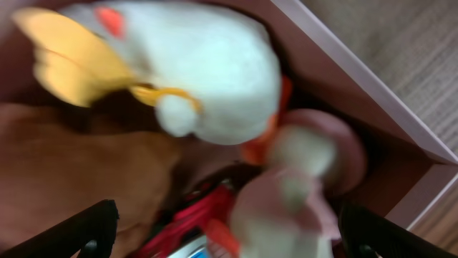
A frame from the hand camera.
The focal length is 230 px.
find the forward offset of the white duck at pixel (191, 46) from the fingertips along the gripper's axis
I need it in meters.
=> roughly 0.05 m
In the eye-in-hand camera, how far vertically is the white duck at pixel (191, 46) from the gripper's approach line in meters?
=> up 0.06 m
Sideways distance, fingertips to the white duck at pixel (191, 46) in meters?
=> left 0.02 m
